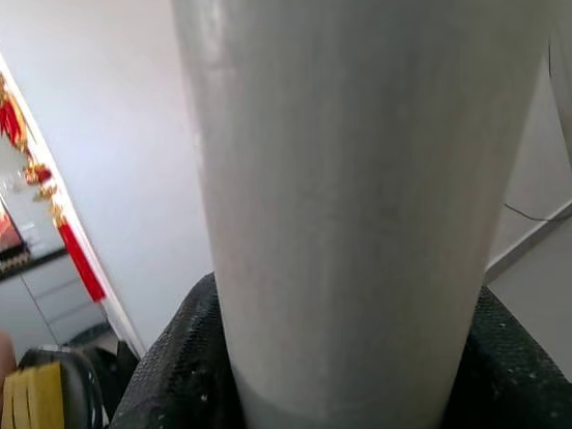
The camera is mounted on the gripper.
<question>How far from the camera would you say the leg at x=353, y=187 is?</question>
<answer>About 52 millimeters.</answer>
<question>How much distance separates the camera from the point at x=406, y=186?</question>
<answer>52 millimeters.</answer>
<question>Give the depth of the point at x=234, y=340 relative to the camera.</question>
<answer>It's about 60 millimeters away.</answer>
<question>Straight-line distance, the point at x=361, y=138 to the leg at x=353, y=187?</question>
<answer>About 6 millimeters.</answer>
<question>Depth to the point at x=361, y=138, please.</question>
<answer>Close to 50 millimeters.</answer>
